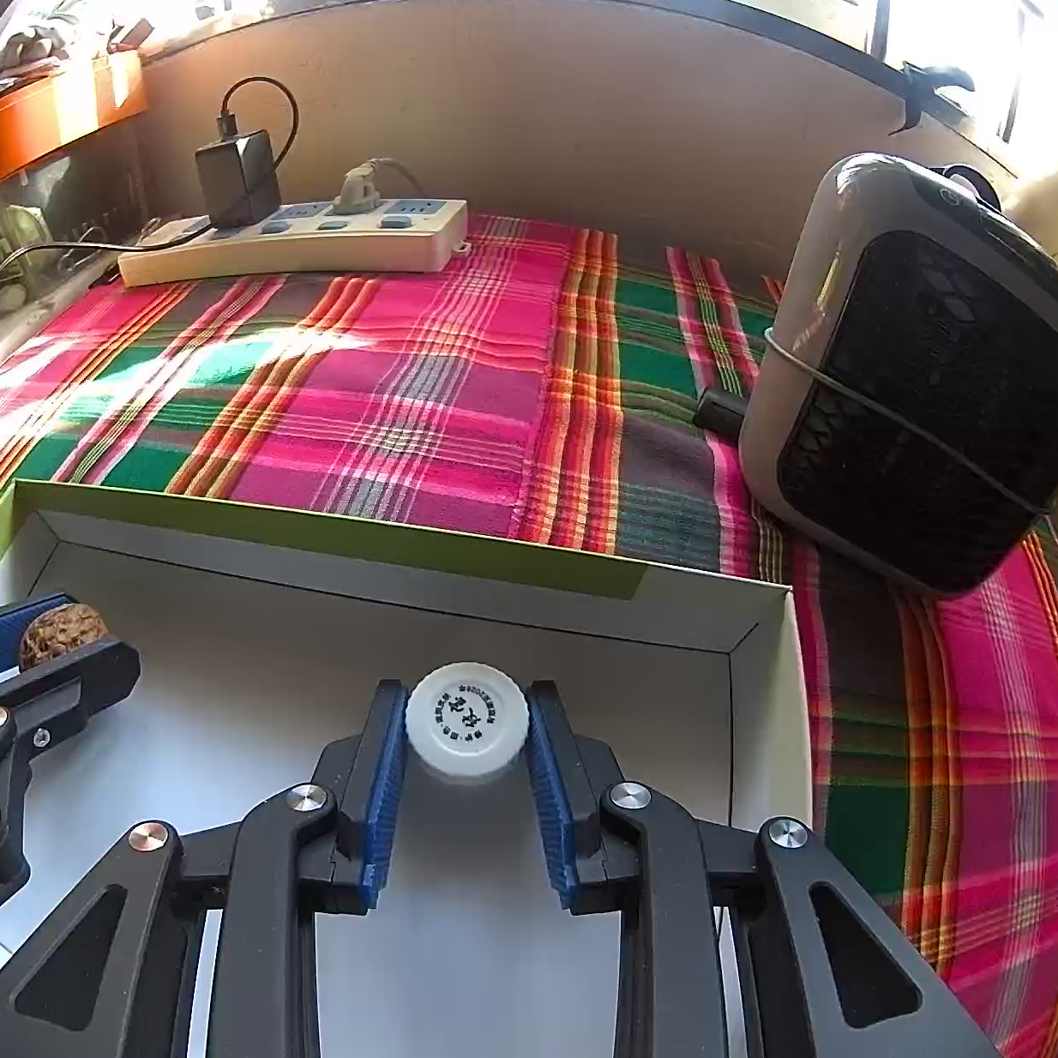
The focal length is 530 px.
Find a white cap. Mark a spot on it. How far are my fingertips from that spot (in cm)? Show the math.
Where the fingertips would meet: at (465, 710), depth ~ 12.9 cm
White cap: at (468, 718), depth ~ 10.9 cm
Ahead = object depth - fingertip depth = 10.9 - 12.9 = -2.0 cm
Right of the fingertips ~ 0.1 cm
Down from the fingertips ~ -0.4 cm
Straight-line distance = sqrt(ahead**2 + right**2 + down**2) = sqrt((-2.0)**2 + 0.1**2 + (-0.4)**2) = 2.0 cm
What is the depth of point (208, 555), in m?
0.143
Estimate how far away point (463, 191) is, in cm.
35.9
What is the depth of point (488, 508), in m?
0.167
